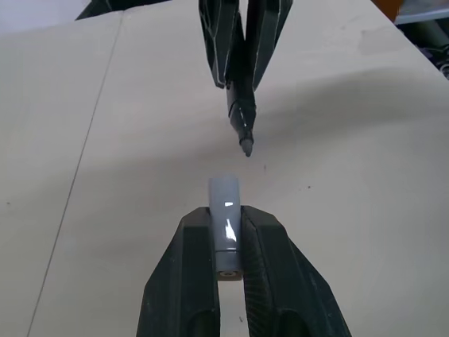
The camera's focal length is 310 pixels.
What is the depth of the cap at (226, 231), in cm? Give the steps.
Actual size ≈ 3.2 cm
Edges: (223, 176), (229, 280)
Apparent size = √((229 − 223)² + (280 − 176)²) = 104 px
Distance from the camera = focal length × actual size / apparent size = 310 × 3.2 / 104 = 9.5 cm
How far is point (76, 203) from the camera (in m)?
0.28
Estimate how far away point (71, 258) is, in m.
0.24
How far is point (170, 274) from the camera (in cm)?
6.8
